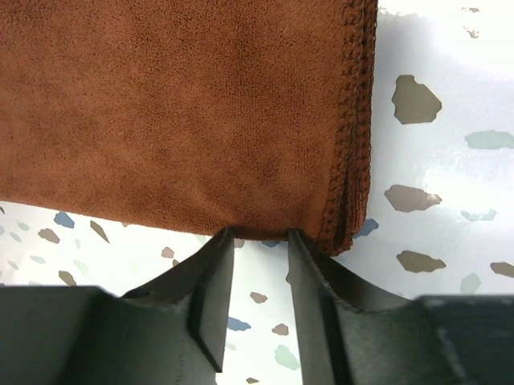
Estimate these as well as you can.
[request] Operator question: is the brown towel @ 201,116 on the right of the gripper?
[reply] no
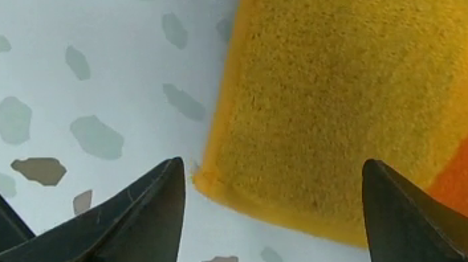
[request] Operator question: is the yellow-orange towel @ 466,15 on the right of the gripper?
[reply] yes
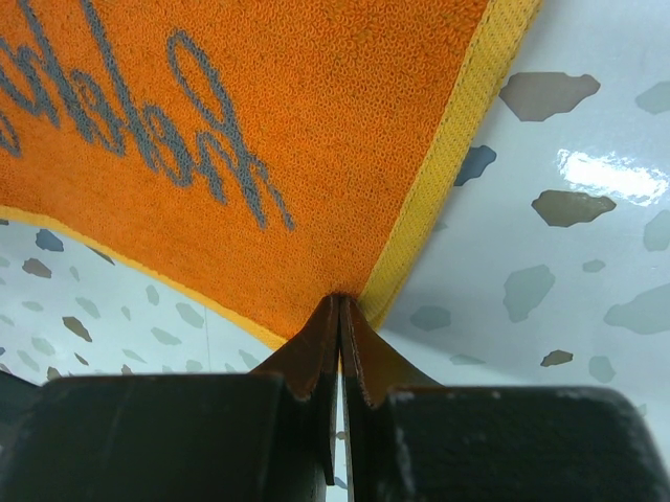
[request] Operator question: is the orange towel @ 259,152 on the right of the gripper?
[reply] no
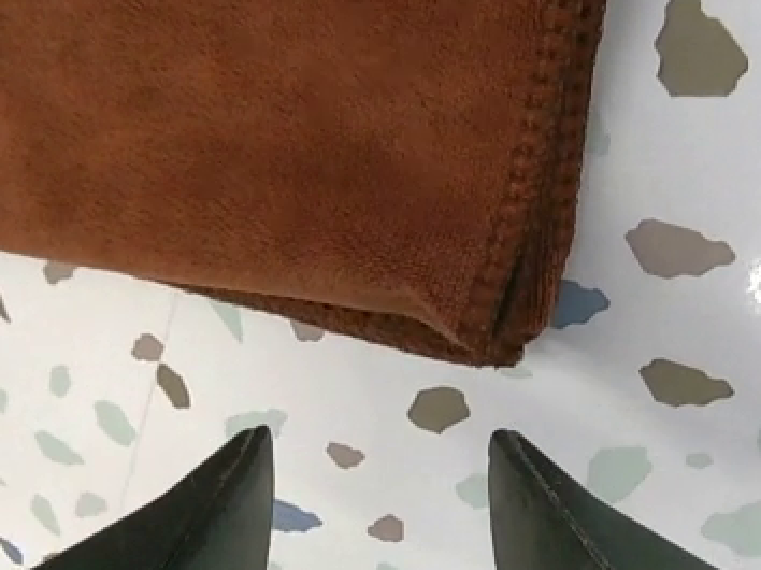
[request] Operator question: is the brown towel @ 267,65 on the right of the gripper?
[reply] no
